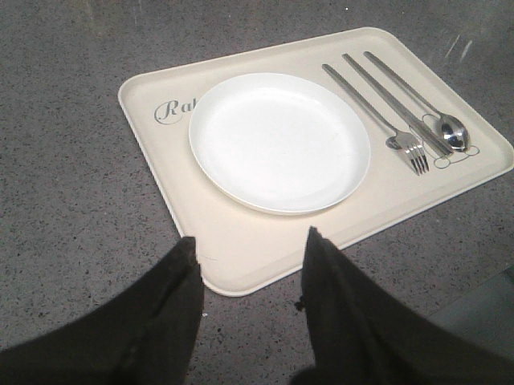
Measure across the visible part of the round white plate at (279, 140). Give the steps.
Physical size ≈ 18.0 cm
Opposite edges: (197, 103), (359, 183)
Size in pixels = √((359 − 197)² + (183 − 103)²) = 181 px
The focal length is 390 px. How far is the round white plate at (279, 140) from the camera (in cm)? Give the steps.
Depth = focal length × physical size / size in pixels = 390 × 18.0 / 181 = 38.8 cm
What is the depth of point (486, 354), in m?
0.065
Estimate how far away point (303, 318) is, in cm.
30.6
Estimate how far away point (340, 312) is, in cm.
8.8
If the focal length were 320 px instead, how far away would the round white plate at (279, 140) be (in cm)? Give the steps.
Depth = focal length × physical size / size in pixels = 320 × 18.0 / 181 = 31.8 cm
